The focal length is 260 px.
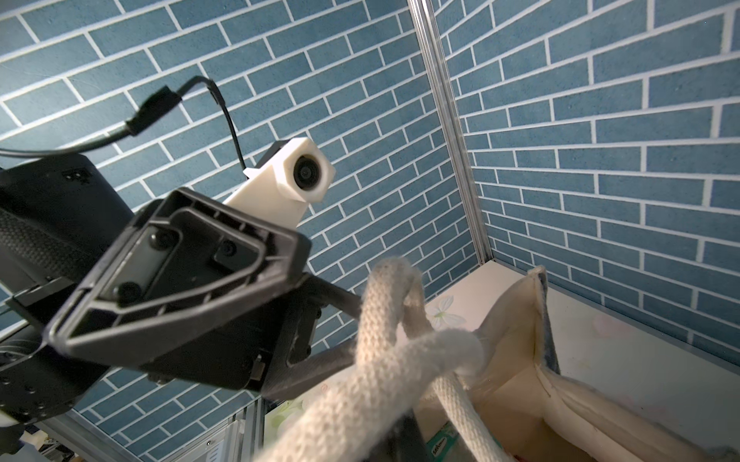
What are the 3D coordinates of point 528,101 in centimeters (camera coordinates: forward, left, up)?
(47.0, -27.5, 23.7)

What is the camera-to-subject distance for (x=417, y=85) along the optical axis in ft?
2.038

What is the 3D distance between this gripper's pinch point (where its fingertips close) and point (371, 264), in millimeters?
602

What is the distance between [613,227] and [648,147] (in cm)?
13.9

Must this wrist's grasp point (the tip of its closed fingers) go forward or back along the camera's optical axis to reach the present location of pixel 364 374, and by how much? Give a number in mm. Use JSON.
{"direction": "back", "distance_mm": 36}

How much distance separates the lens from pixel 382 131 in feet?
2.029

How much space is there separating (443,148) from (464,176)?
3.60 inches

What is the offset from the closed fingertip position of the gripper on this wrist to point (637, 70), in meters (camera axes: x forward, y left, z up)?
(0.231, -0.327, 0.252)

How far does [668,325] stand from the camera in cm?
43.8

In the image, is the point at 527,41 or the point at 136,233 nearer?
the point at 136,233

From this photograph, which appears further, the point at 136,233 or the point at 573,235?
the point at 573,235

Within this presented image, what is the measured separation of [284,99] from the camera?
529 mm

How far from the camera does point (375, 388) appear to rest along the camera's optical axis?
56 millimetres

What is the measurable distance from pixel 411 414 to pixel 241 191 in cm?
12.9

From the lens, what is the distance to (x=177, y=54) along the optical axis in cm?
45.0

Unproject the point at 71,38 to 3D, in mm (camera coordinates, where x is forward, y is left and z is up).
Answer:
(402, 468, 293)

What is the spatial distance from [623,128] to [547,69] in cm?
14.0

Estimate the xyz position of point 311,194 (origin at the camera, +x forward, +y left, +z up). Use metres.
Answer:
(0.154, 0.038, 0.026)

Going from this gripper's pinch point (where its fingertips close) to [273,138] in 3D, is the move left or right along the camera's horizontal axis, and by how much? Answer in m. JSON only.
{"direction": "left", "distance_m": 0.211}

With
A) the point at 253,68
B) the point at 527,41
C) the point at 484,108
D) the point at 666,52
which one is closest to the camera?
the point at 666,52

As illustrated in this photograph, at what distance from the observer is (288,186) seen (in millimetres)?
144

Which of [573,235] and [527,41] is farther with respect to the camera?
[573,235]

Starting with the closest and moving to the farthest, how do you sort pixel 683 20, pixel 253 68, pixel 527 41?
pixel 683 20 < pixel 527 41 < pixel 253 68

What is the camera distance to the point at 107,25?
0.412m

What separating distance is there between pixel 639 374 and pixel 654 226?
213mm

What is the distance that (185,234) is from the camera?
107 mm

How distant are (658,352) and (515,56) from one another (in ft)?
1.675
